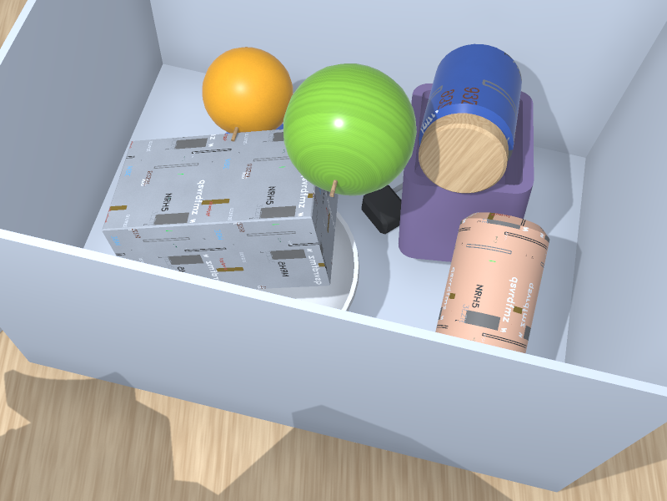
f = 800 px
(1) What's the camera depth reading for the box at pixel (223, 211)?
(A) 0.120 metres
(B) 0.243 metres
(C) 0.491 metres
Solution: (C)
(2) What's the camera depth reading for the jar at pixel (470, 118)?
(A) 0.507 metres
(B) 0.979 metres
Solution: (A)
(3) What's the camera depth reading for the charger at pixel (383, 208)?
(A) 0.426 metres
(B) 0.651 metres
Solution: (B)
(4) What's the camera depth reading for the point at (85, 214)?
(A) 1.318 metres
(B) 2.749 metres
(C) 0.631 metres
Solution: (C)
(5) What's the camera depth reading for the point at (97, 448)?
(A) 0.575 metres
(B) 0.320 metres
Solution: (A)
